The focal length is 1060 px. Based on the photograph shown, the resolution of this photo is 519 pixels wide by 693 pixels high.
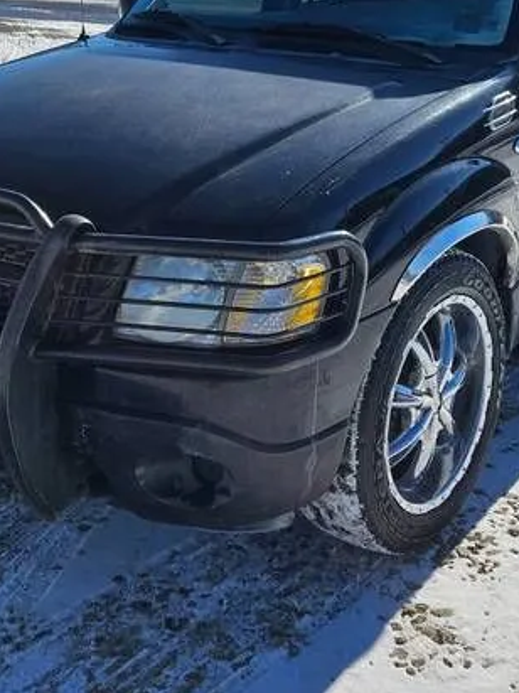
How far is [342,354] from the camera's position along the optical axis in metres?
2.62

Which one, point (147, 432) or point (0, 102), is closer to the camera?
point (147, 432)

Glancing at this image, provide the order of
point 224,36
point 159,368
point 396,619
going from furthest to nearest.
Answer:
point 224,36 → point 396,619 → point 159,368

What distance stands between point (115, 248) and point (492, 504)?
1622 mm

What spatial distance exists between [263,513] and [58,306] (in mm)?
700

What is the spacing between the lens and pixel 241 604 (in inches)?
120

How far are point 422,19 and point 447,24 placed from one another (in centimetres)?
9

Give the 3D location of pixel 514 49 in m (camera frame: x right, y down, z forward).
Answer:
(0.85, -0.98, 3.42)

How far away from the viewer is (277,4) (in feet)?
13.0

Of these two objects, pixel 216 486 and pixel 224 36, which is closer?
pixel 216 486

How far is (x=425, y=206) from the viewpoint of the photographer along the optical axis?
9.20 feet

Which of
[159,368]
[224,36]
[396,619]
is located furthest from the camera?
[224,36]

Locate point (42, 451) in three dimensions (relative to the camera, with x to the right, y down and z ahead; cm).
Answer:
(-51, 24, 259)

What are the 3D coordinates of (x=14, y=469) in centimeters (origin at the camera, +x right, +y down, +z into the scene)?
(-57, 28, 257)

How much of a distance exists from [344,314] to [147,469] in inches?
23.8

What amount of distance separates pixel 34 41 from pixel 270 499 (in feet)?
33.8

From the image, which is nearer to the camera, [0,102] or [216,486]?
[216,486]

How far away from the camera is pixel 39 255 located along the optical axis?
2470 mm

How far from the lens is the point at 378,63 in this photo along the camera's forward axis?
3.38 m

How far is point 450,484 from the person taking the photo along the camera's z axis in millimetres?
3301

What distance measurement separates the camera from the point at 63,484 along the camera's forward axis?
2667 millimetres

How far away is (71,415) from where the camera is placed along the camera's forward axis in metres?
2.61

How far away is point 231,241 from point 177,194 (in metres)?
0.24
